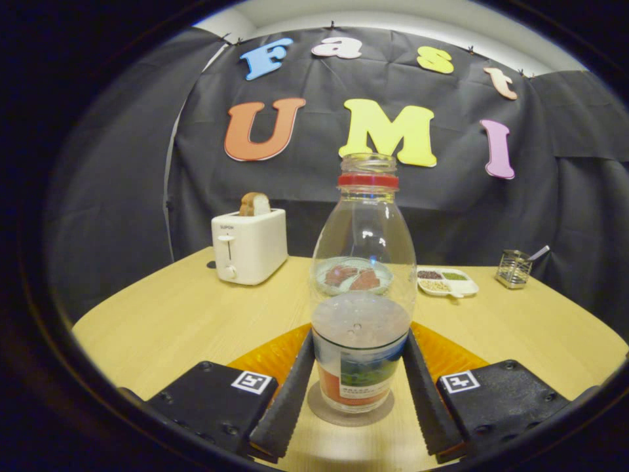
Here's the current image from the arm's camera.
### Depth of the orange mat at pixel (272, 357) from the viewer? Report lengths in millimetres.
approx. 97 millimetres

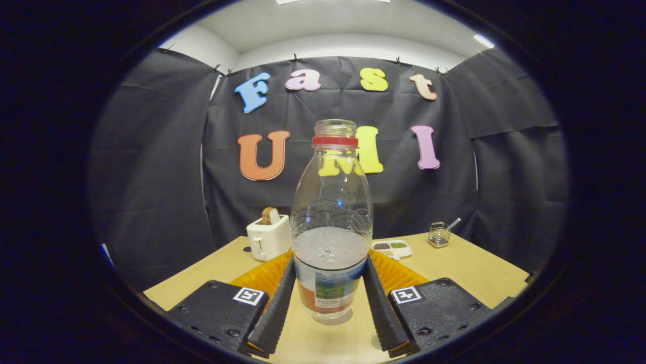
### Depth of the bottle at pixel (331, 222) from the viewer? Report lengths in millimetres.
approx. 95 millimetres

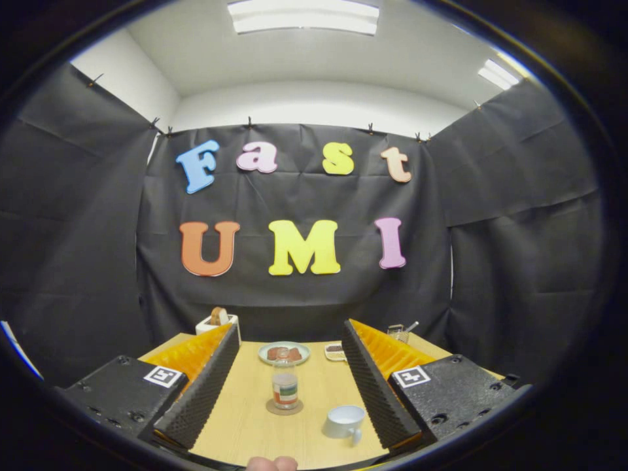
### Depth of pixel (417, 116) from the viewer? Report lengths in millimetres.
approx. 1662 millimetres

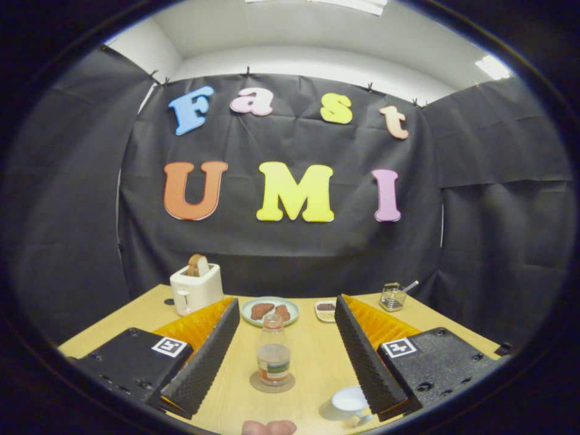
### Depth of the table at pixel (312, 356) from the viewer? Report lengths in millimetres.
approx. 381 millimetres

